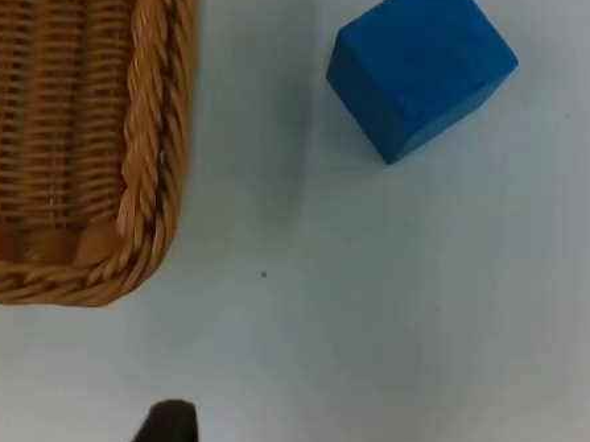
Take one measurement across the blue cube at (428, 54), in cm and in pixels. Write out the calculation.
Physical size ≈ 6.6 cm
Edges: (349, 110), (484, 15)
Size in the image = √((484 − 349)² + (110 − 15)²) = 165 px
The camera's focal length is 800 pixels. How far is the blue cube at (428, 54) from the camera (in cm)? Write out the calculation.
Depth = focal length × physical size / size in the image = 800 × 6.6 / 165 = 32.0 cm
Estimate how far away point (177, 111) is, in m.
0.291
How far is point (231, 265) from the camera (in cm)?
34.5
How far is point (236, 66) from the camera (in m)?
0.359
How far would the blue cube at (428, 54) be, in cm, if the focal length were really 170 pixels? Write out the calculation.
Depth = focal length × physical size / size in the image = 170 × 6.6 / 165 = 6.8 cm
